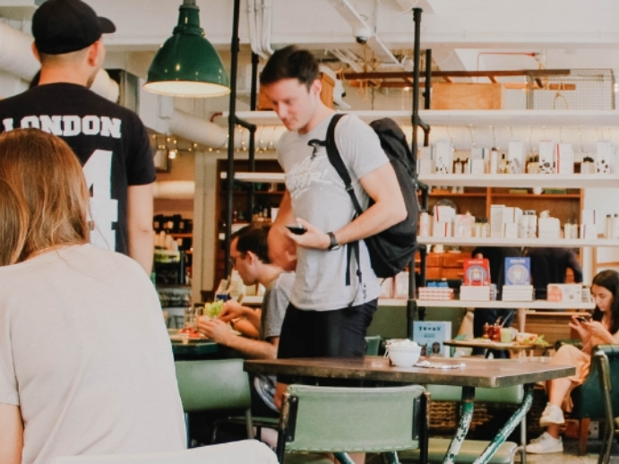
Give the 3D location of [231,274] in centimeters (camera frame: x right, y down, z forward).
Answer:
(-58, 32, 774)

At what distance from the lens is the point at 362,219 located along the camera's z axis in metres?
3.28

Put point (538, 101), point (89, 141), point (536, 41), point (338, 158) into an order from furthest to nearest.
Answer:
point (538, 101) > point (536, 41) > point (338, 158) > point (89, 141)

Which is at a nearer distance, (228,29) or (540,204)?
(228,29)

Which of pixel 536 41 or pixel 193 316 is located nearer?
pixel 193 316

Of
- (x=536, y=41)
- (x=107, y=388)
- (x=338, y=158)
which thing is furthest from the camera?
(x=536, y=41)

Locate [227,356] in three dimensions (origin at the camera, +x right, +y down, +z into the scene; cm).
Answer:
(-40, 61, 506)

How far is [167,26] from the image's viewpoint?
326 inches

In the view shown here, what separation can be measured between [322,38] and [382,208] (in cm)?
506

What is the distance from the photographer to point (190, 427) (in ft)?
15.3

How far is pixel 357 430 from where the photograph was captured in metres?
2.80

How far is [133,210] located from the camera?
109 inches

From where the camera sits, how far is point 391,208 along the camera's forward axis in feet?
10.8

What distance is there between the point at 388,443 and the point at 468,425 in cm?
63

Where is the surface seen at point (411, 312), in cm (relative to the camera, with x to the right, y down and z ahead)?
(76, 59, 750)

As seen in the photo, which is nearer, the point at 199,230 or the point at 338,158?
the point at 338,158

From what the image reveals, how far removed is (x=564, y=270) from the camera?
9.01m

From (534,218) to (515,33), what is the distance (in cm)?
146

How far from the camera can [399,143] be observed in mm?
3525

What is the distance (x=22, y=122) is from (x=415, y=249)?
1.43 m

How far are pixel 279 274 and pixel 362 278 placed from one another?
159 cm

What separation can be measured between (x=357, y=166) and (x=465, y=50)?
7179 millimetres

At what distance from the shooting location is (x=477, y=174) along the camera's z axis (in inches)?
304
